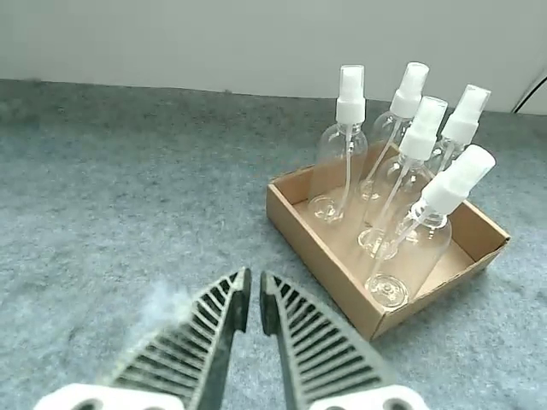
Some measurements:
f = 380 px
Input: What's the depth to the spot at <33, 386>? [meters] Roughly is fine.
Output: Close to 0.25 meters.
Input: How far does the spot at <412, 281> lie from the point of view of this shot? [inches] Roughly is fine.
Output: 12 inches, roughly.
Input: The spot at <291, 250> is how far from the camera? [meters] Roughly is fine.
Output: Approximately 0.35 meters.
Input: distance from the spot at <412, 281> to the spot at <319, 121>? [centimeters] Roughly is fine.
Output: 27 centimeters or so.
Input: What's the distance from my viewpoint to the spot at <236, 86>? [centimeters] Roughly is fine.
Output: Estimated at 52 centimeters.
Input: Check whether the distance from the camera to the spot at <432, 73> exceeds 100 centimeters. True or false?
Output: False
